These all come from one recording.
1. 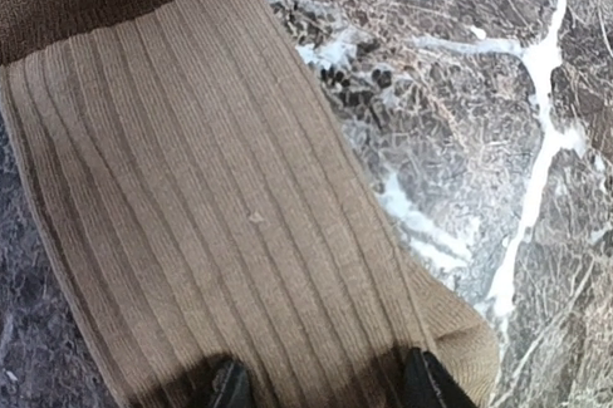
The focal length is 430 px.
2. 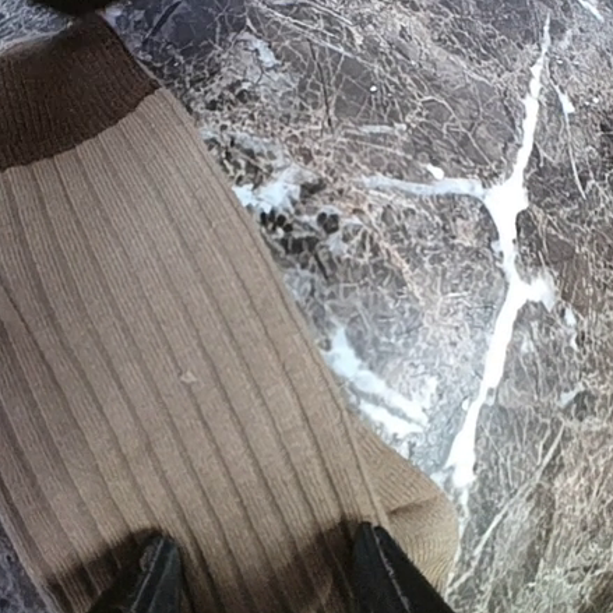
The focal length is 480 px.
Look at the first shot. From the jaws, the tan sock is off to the left as seen in the photo.
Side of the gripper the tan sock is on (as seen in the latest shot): left
